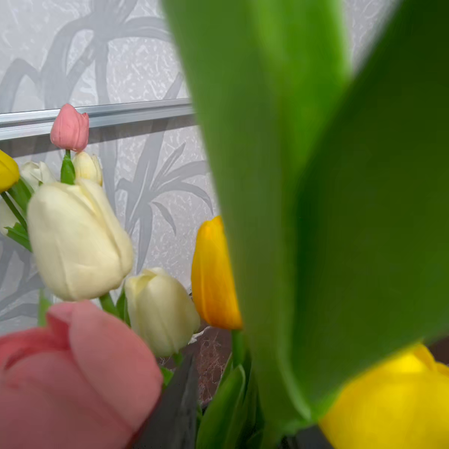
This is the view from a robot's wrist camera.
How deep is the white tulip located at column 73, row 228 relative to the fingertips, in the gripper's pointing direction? It's 49 millimeters.
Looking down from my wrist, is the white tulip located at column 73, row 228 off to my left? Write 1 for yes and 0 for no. 1
